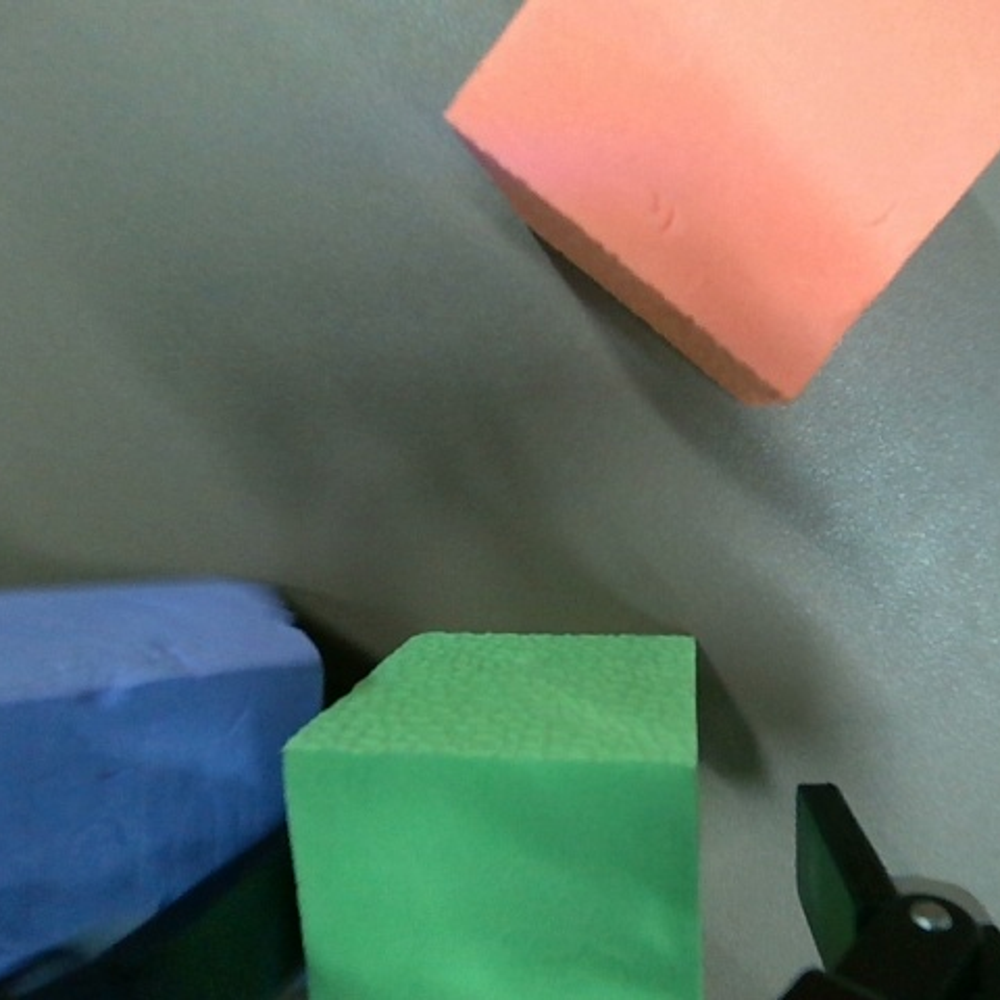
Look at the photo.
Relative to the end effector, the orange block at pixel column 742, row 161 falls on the right.
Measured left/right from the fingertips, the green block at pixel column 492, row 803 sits 6 mm left.
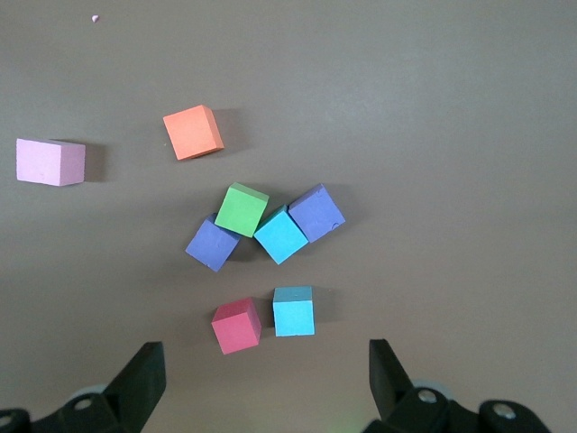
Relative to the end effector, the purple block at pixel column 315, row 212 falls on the right.
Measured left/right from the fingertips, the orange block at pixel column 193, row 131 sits 122 mm left.
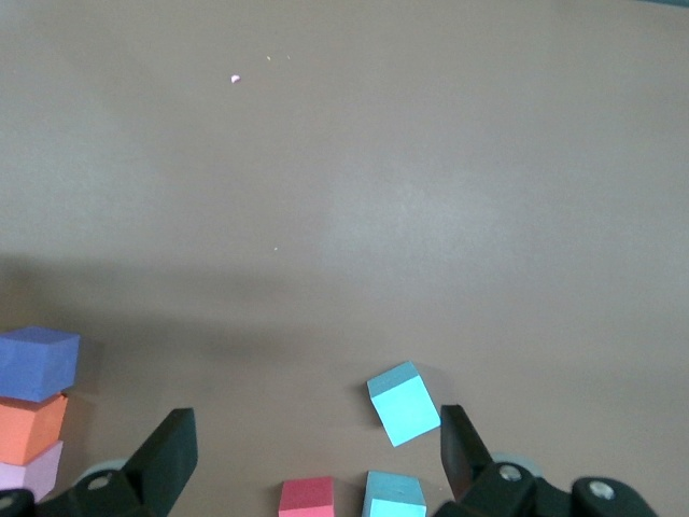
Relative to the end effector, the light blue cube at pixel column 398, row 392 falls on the right.
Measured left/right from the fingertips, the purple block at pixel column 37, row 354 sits 312 mm left.
